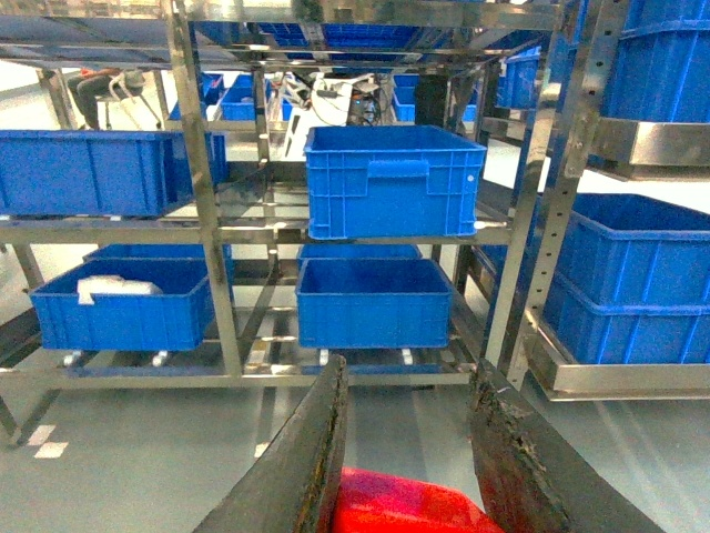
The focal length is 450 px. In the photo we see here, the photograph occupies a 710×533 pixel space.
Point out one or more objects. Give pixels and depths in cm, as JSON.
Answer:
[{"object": "red block", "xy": [389, 506], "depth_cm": 8.0}]

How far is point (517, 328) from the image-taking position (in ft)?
3.692

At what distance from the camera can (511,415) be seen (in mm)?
79

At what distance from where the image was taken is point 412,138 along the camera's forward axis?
1125 millimetres

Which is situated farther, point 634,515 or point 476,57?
point 476,57

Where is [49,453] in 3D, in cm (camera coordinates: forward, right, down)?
(123.8, -86.6, 49.2)

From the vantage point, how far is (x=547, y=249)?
102.1 centimetres

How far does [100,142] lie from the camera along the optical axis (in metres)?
0.910

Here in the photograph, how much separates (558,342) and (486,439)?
1.185 metres

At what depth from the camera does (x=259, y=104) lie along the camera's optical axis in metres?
1.479

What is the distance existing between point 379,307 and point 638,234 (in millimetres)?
614

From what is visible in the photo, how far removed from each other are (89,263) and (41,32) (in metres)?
0.684

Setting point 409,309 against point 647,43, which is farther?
point 409,309

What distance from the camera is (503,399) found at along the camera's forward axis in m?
0.082

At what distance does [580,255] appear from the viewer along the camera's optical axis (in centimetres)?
107.0

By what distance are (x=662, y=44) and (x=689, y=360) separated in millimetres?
718

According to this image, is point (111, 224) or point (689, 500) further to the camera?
point (689, 500)

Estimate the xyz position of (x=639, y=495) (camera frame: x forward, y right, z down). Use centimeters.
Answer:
(116.3, 72.6, 57.4)
